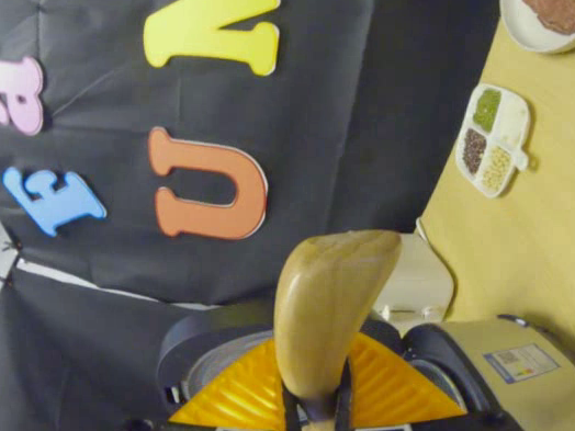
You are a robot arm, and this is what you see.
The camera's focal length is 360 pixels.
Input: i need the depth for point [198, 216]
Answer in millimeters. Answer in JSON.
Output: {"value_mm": 812}
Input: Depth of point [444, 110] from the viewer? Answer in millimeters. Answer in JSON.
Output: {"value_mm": 603}
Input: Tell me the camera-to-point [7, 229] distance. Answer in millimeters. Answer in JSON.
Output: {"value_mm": 894}
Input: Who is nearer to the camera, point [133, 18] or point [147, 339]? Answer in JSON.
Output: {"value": "point [133, 18]"}
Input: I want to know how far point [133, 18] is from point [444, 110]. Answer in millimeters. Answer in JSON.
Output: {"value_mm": 652}
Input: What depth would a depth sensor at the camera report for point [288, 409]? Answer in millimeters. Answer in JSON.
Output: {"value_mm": 86}
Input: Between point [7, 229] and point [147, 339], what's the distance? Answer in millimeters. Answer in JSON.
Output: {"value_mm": 629}
